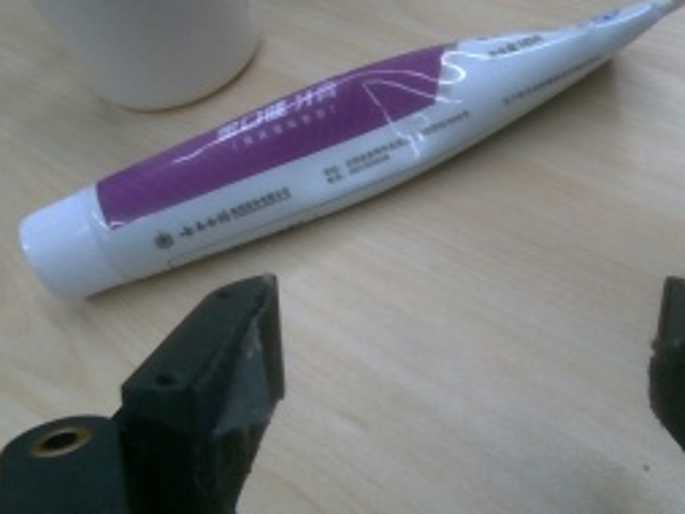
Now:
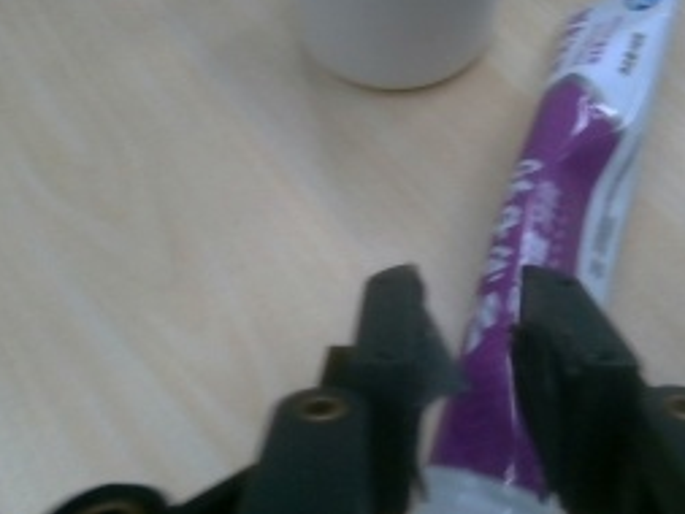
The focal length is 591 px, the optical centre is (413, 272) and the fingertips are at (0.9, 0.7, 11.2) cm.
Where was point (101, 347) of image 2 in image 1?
out of view
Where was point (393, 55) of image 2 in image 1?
[160, 69]
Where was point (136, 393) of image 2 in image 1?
out of view
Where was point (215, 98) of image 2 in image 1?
[29, 157]
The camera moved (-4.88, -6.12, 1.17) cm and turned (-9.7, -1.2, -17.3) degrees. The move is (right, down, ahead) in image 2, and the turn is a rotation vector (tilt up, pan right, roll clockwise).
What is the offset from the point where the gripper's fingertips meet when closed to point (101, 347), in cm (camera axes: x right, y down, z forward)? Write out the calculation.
Match in image 1: out of view, so can't triangulate
Depth by eye ~ 15.9 cm
Right of the camera = (x - centre x) * depth / focal length = (101 - 413) * 15.9 / 591 = -8.4 cm
Down from the camera = (y - centre y) * depth / focal length = (347 - 272) * 15.9 / 591 = 2.0 cm
Offset = (right, down, depth) - fingertips = (-8.4, 2.0, 15.9) - (0.9, 0.7, 11.2) = (-9.3, 1.3, 4.7) cm
Between the fingers? no
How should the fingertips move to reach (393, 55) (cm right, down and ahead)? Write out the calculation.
Match in image 1: (160, 69)
Lens distortion: small
With the camera's turn undone = (160, 69) rotated by (9.7, 1.2, 17.3) degrees = (246, -120)
Parallax in y = -120 - 55 = -175 px
Pixels from centre = -120 - 272 = -392 px
Depth = (focal length * move down - pixels from centre * move ahead) / parallax = (591 * (-6.12) - (-392) * 1.17) / (-175) = (-3616.92 - (-458.64)) / (-175) = -3158.28 / (-175) = 18.0 cm
Right of the camera = (x - centre x) * depth / focal length = (393 - 413) * 18.0 / 591 = -0.6 cm
Down from the camera = (y - centre y) * depth / focal length = (55 - 272) * 18.0 / 591 = -6.6 cm
Offset = (right, down, depth) - fingertips = (-0.6, -6.6, 18.0) - (0.9, 0.7, 11.2) = (-1.5, -7.3, 6.8) cm
Between the fingers? no
